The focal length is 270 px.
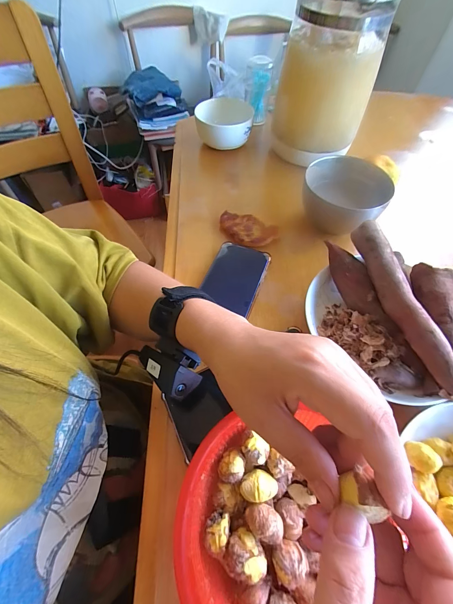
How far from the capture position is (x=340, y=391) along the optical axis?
13.0cm

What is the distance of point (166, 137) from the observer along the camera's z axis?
45.87 inches

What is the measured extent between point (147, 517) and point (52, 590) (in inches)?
2.85

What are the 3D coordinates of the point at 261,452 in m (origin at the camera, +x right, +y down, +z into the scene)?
(0.028, 0.121, 0.219)

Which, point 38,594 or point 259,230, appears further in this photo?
point 259,230

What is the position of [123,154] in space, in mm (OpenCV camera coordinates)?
(-544, -784, 1473)

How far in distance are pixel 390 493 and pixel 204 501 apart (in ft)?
0.479

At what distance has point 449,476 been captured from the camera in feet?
0.745

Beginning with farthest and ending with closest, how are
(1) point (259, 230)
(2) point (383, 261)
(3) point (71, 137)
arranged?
(3) point (71, 137) → (1) point (259, 230) → (2) point (383, 261)

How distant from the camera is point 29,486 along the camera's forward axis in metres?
0.184

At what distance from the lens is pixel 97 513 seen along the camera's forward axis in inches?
10.22

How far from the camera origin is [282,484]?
227 millimetres

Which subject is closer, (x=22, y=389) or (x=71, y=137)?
(x=22, y=389)

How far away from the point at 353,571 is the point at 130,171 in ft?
5.492

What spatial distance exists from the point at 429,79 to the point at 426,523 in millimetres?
1584

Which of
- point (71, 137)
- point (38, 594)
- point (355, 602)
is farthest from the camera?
point (71, 137)

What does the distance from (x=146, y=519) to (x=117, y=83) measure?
6.165 ft

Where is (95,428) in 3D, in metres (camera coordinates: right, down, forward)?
(-0.117, 0.113, 0.245)

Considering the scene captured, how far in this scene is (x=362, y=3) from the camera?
0.323 metres

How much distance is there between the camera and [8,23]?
633 millimetres

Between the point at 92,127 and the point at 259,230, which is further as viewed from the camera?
the point at 92,127

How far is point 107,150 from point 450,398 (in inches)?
66.38

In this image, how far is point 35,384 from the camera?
0.190 metres
